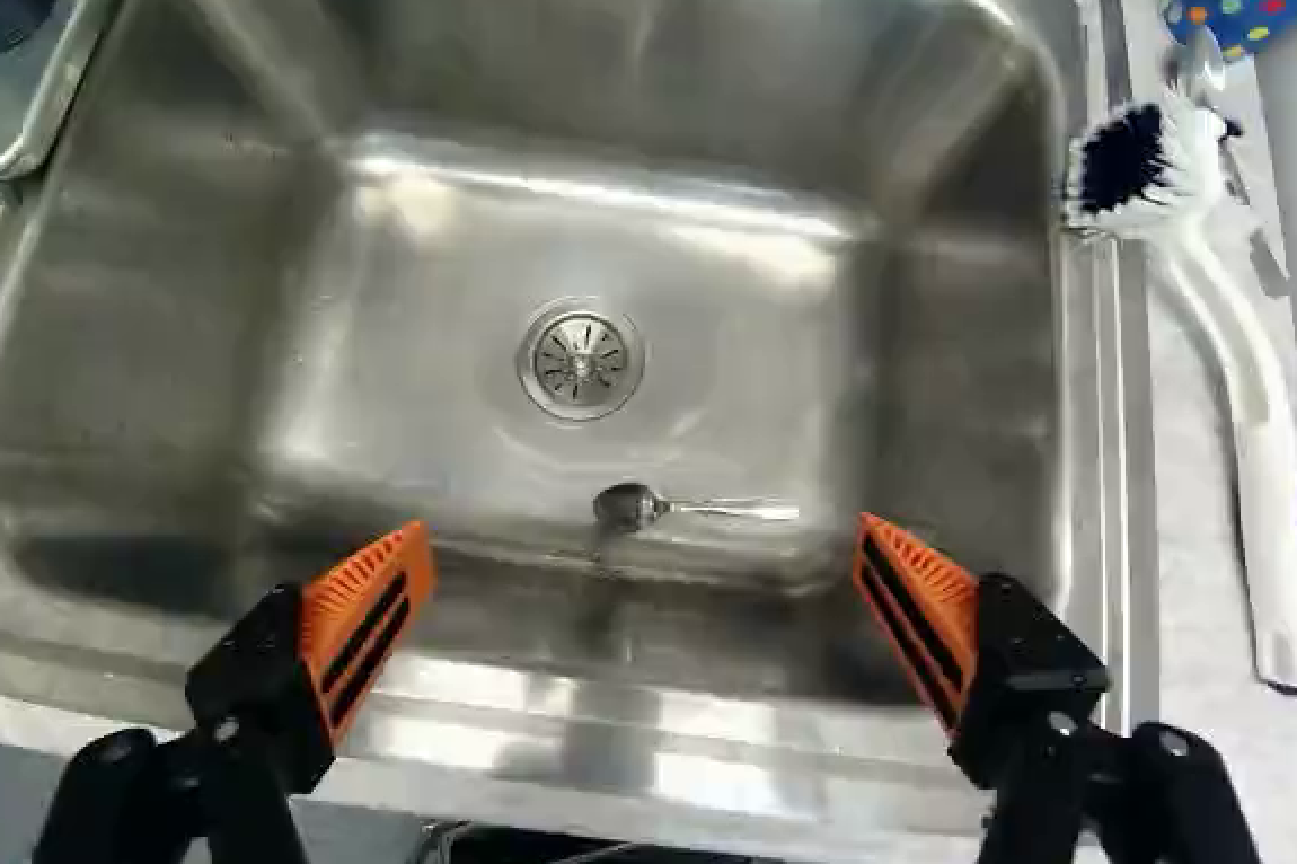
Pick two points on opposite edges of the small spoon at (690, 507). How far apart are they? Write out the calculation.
Physical size ≈ 16.5 cm
Edges: (594, 507), (795, 507)
Size in pixels = 795 - 594 = 201 px
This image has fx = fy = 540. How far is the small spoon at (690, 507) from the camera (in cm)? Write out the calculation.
Distance from the camera = focal length × physical size / size in pixels = 540 × 16.5 / 201 = 44.3 cm
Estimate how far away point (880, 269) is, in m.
0.455
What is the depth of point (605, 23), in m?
0.369
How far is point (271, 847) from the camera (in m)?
0.084
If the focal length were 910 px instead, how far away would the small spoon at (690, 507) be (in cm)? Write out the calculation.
Distance from the camera = focal length × physical size / size in pixels = 910 × 16.5 / 201 = 74.7 cm
